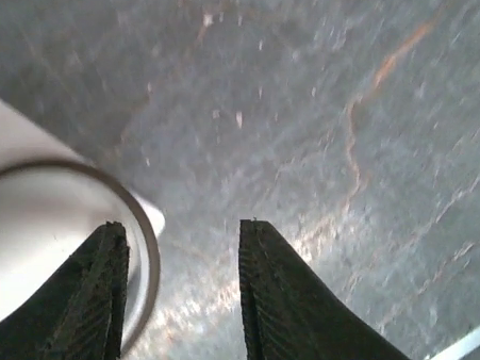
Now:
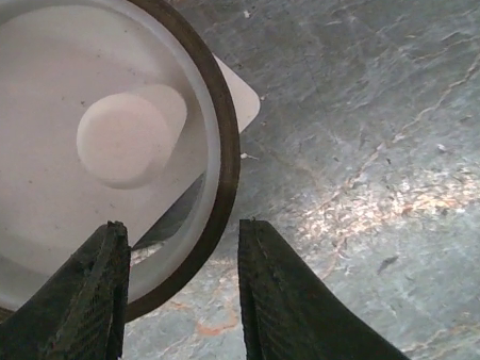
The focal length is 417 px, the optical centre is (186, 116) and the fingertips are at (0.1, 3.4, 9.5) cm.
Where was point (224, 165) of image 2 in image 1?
[152, 263]
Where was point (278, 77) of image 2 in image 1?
[172, 198]
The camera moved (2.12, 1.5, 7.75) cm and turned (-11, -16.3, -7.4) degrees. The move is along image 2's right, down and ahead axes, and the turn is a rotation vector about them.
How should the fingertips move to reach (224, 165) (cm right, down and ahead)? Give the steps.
Match in image 1: (152, 263)
Lens distortion: small
Without the rotation = (152, 263) rotated by (11, 16.3, 7.4) degrees = (258, 181)
Shift in x = 258 - 224 = 34 px
Pixels from centre = 258 - 186 = 72 px
Depth = (focal length · move right - pixels from centre · move ahead) / shift = (417 · 2.12 - 72 · 7.75) / 34 = (884.04 - 558) / 34 = 326.04 / 34 = 9.6 cm
Right of the camera = (x - centre x) · depth / focal length = (224 - 186) · 9.6 / 417 = 0.9 cm
Down from the camera = (y - centre y) · depth / focal length = (165 - 116) · 9.6 / 417 = 1.1 cm
From the fingertips = (right, down, depth) - fingertips = (0.9, 1.1, 9.6) - (0.1, 3.4, 9.5) = (0.8, -2.3, 0.1) cm
Between the fingers? no
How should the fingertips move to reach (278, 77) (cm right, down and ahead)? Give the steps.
Match in image 1: (172, 198)
Lens distortion: small
Without the rotation = (172, 198) rotated by (11, 16.3, 7.4) degrees = (287, 123)
Shift in y = 123 - 77 = 46 px
Pixels from centre = 123 - 116 = 7 px
Depth = (focal length · move down - pixels from centre · move ahead) / shift = (417 · 1.5 - 7 · 7.75) / 46 = (625.5 - 54.25) / 46 = 571.25 / 46 = 12.4 cm
Right of the camera = (x - centre x) · depth / focal length = (278 - 186) · 12.4 / 417 = 2.7 cm
Down from the camera = (y - centre y) · depth / focal length = (77 - 116) · 12.4 / 417 = -1.2 cm
From the fingertips = (right, down, depth) - fingertips = (2.7, -1.2, 12.4) - (0.1, 3.4, 9.5) = (2.6, -4.6, 2.9) cm
Between the fingers? no
